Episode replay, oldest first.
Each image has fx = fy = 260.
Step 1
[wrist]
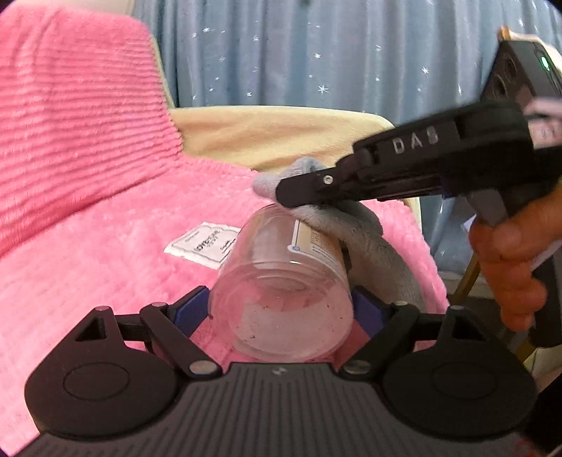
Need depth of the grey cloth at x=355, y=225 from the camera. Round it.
Roughly 0.13 meters.
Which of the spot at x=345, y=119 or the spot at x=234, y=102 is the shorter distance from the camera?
The spot at x=345, y=119 sits closer.
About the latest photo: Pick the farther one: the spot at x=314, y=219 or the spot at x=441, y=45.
The spot at x=441, y=45, by depth.
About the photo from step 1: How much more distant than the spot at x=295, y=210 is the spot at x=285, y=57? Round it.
Around 0.47 meters, I think.
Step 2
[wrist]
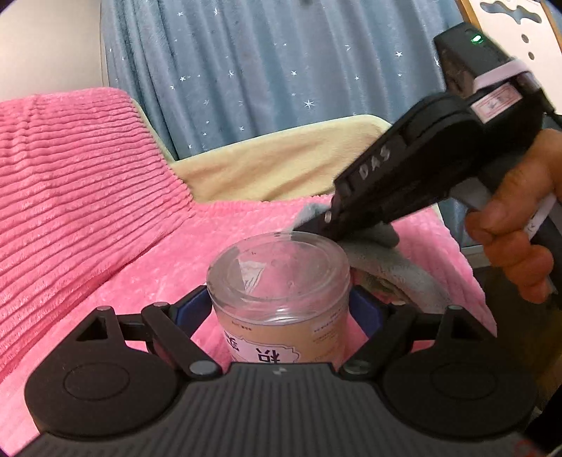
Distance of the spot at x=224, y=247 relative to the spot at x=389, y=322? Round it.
0.34 meters
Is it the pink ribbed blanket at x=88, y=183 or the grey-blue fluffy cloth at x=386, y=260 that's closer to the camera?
The grey-blue fluffy cloth is closer.
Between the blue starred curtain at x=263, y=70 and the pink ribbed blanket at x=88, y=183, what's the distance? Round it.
It comes to 0.54 meters.
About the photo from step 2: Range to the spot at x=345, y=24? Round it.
Close to 0.50 meters.
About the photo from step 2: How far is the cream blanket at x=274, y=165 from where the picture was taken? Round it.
The depth is 0.58 meters.
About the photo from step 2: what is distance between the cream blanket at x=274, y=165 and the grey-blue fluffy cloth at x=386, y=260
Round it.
Roughly 0.46 meters.
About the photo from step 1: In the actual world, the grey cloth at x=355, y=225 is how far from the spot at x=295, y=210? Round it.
About 0.03 meters, straight-line.
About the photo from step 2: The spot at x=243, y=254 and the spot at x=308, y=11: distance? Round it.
Straight line: 0.73 meters.
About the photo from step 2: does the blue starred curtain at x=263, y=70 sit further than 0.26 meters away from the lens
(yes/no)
yes
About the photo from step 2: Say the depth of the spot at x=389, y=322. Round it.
0.08 meters.
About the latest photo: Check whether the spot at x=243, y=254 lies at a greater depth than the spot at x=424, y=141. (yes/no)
yes
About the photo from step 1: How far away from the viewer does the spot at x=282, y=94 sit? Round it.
Around 0.66 meters.
